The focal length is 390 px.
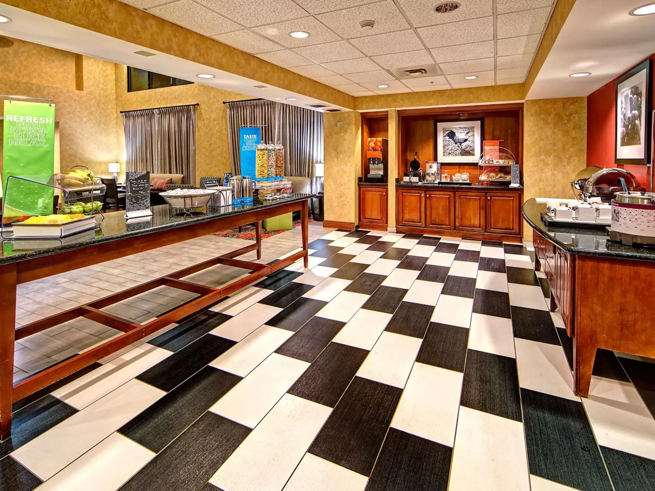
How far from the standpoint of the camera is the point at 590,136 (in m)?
5.44

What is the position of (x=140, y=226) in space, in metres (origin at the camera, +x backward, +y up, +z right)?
(-2.67, 0.13, -1.30)

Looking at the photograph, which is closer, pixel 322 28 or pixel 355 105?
pixel 322 28

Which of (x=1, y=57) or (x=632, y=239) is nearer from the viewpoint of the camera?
(x=632, y=239)

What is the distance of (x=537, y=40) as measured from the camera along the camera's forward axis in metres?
3.79

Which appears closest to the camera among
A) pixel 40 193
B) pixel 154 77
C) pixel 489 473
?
pixel 489 473

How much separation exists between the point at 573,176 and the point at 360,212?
359cm

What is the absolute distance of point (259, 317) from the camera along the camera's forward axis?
11.1 feet

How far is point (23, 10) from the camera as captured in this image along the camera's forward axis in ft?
7.84

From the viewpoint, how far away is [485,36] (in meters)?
3.73

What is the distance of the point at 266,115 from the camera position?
941 centimetres

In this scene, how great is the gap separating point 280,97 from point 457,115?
353cm

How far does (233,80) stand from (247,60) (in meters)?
0.29

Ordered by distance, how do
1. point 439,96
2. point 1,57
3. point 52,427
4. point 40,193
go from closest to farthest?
point 52,427, point 40,193, point 439,96, point 1,57

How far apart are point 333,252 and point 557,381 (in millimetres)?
3735

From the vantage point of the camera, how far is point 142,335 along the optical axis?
2.63 meters

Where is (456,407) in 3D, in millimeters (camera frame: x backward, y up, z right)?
(-2142, -899, 717)

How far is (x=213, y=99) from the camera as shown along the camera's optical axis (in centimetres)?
1018

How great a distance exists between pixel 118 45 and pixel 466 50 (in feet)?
11.1

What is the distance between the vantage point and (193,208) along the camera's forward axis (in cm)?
334

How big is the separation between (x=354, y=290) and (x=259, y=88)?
2872 millimetres

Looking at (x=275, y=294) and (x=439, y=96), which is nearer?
(x=275, y=294)

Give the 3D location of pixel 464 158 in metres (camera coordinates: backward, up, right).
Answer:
(-7.23, 1.63, 2.56)
